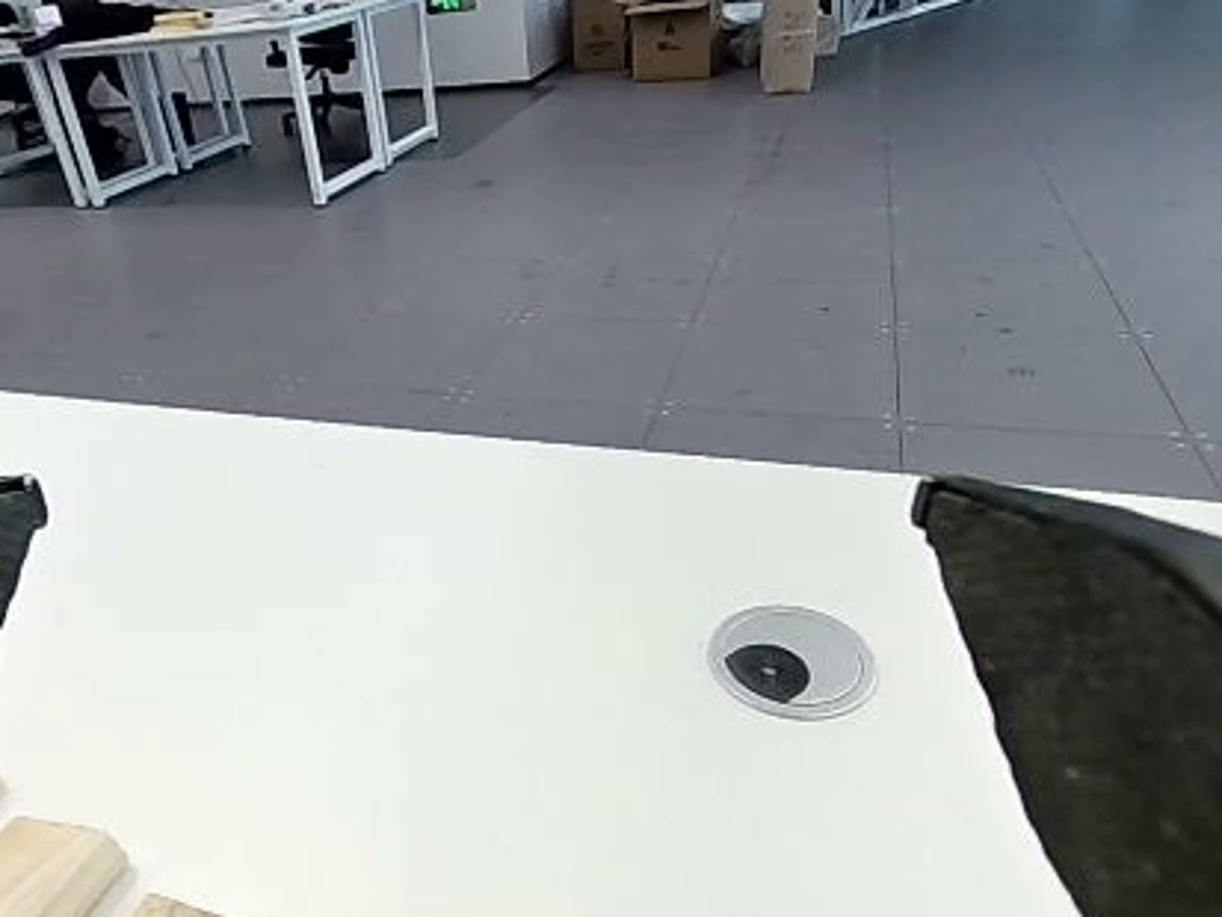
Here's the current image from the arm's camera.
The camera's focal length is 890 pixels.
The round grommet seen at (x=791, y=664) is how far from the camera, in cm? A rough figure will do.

33cm

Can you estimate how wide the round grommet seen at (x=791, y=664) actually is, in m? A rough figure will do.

0.06m

